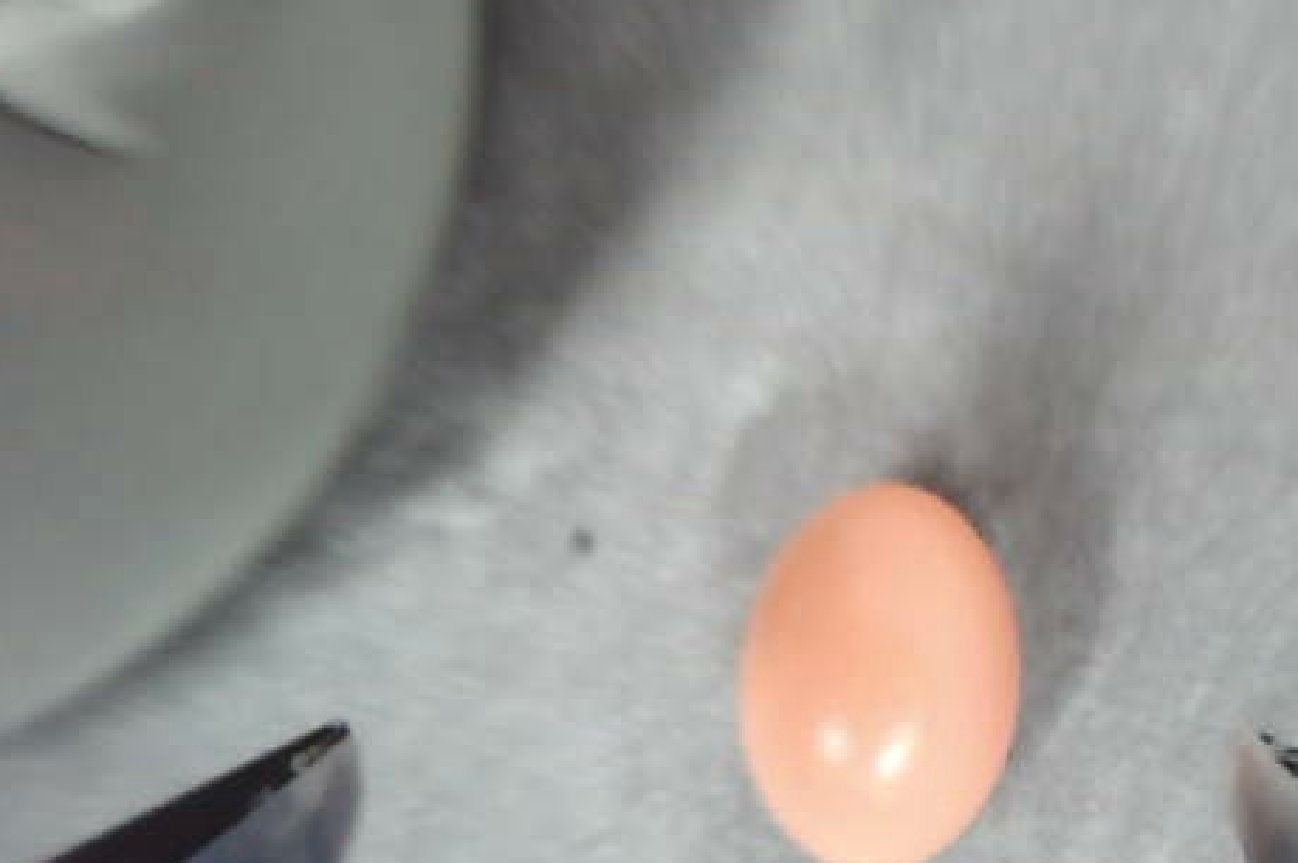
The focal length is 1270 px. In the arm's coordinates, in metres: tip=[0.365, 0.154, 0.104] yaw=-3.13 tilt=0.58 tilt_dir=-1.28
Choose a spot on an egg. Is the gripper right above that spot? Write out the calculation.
Egg: pixel (881, 678)
Going straight down, the gripper lands at: (879, 758)
Gap right in the picture ≈ 0.000 m
Gap up in the picture ≈ 0.011 m
Picture right, in the arm's axes = (cos(yaw), sin(yaw)) = (cos(-3.13), sin(-3.13)) = (-1.000, -0.012)
Picture up, in the arm's axes = (-sin(yaw), cos(yaw)) = (0.012, -1.000)
Move = gap right * picture right + gap up * picture up = 0.000 * (-1.000, -0.012) + 0.011 * (0.012, -1.000) = (0.000, -0.011) m
Goal = tip + move = (0.365, 0.154) + (0.000, -0.011) = (0.365, 0.143) m
Length of the move = sqrt(0.000^2 + (-0.011)^2) = 0.011 m
Lined up (within 0.02 m)? 0.011 < 0.02, so yes
